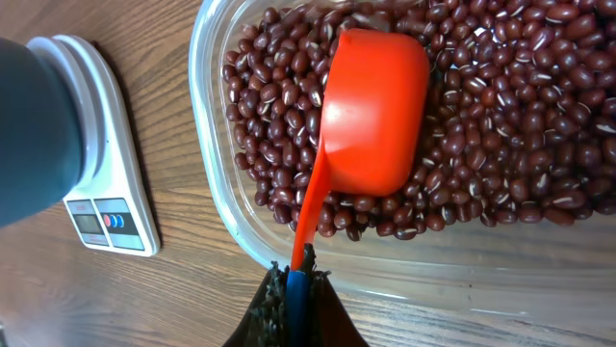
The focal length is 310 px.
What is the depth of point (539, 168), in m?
0.102
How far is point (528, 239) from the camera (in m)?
0.136
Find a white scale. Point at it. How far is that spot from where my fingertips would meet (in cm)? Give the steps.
Where the fingertips would meet: pixel (304, 287), depth ≈ 9.5 cm
White scale: pixel (106, 201), depth ≈ 30.5 cm
Forward = object depth − fingertip depth = 30.5 − 9.5 = 21.0 cm
Right of the fingertips ≈ -19.6 cm
Down from the fingertips ≈ -0.6 cm
Distance = √(forward² + right² + down²) = √(21.0² + (-19.6)² + (-0.6)²) = 28.7 cm
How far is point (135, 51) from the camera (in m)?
0.268
